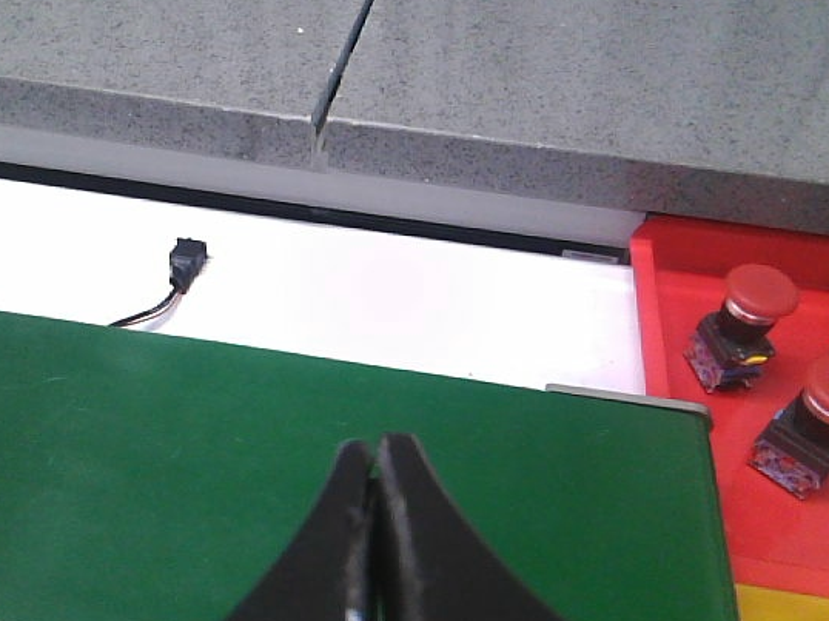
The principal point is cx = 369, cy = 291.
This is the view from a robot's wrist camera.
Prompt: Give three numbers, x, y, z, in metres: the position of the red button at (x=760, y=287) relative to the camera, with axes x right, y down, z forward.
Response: [0.209, -0.003, 0.409]

